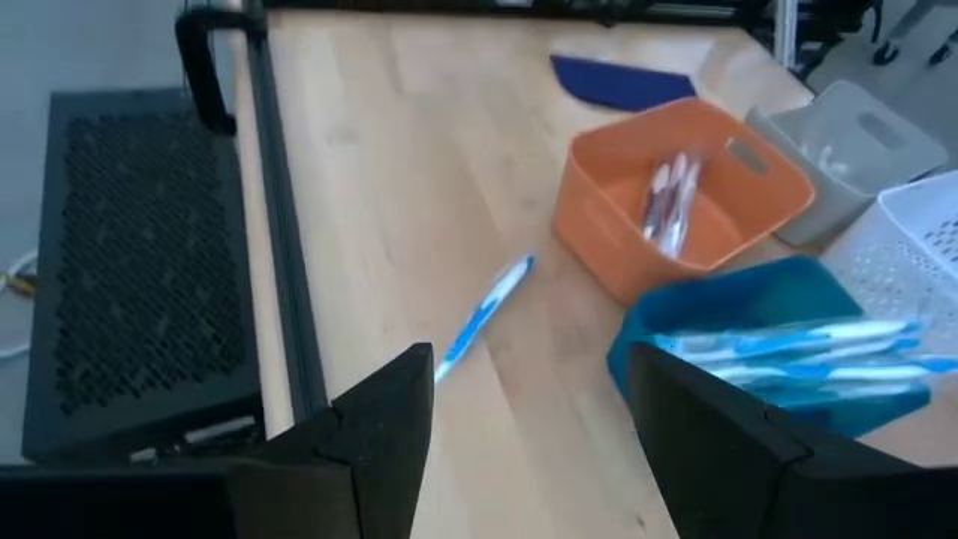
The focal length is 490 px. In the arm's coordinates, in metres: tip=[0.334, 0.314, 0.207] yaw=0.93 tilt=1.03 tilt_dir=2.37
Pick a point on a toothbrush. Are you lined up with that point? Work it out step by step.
Toothbrush: pixel (511, 277)
Going straight down, the gripper lands at: (423, 535)
Gap right in the image ≈ 0.053 m
Gap up in the image ≈ 0.182 m
Image right, in the arm's axes = (cos(yaw), sin(yaw)) = (cos(0.93), sin(0.93)) = (0.598, 0.802)
Image up, in the arm's axes = (-sin(yaw), cos(yaw)) = (-0.802, 0.598)
Move = gap right × image right + gap up × image up = 0.053 × (0.598, 0.802) + 0.182 × (-0.802, 0.598) = (-0.114, 0.151) m
Target = tip + move = (0.334, 0.314) + (-0.114, 0.151) = (0.220, 0.465) m
Length of the move = √((-0.114)² + 0.151²) = 0.189 m
Lined up (within 0.02 m)? 0.189 ≥ 0.02, so no
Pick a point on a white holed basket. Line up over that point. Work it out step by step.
White holed basket: pixel (889, 259)
Going straight down, the gripper lands at: (423, 535)
Gap right in the image ≈ 0.355 m
Gap up in the image ≈ 0.200 m
Image right, in the arm's axes = (cos(yaw), sin(yaw)) = (cos(0.93), sin(0.93)) = (0.598, 0.802)
Image up, in the arm's axes = (-sin(yaw), cos(yaw)) = (-0.802, 0.598)
Move = gap right × image right + gap up × image up = 0.355 × (0.598, 0.802) + 0.200 × (-0.802, 0.598) = (0.052, 0.404) m
Target = tip + move = (0.334, 0.314) + (0.052, 0.404) = (0.386, 0.718) m
Length of the move = √(0.052² + 0.404²) = 0.407 m
Lined up to begin with (within 0.02 m)? 0.407 ≥ 0.02, so no
